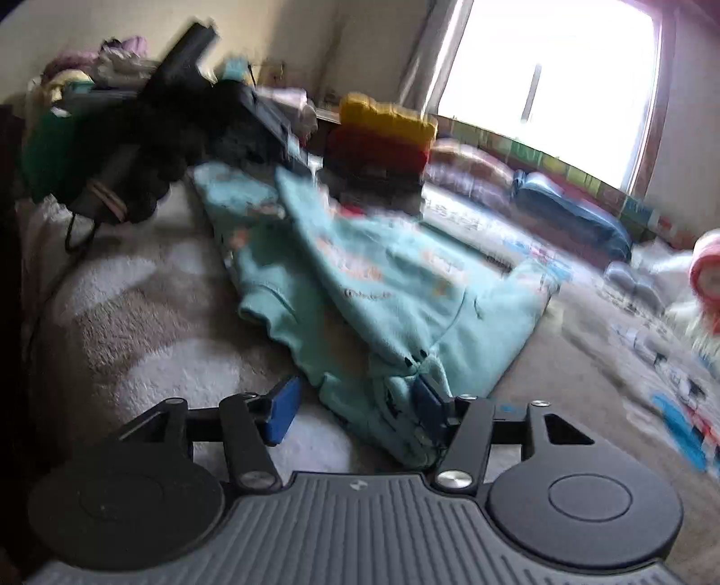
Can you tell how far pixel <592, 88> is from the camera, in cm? Close to 124.1 cm.
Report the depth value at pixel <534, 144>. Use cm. 153.4 cm or so.
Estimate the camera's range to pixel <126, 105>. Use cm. Roughly 15.8 cm.
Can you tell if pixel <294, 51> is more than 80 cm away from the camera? Yes.
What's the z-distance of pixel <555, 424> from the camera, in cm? Pixel <555, 424> sits about 7.4 cm away.
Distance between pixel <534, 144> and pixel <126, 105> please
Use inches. About 76.6 in.
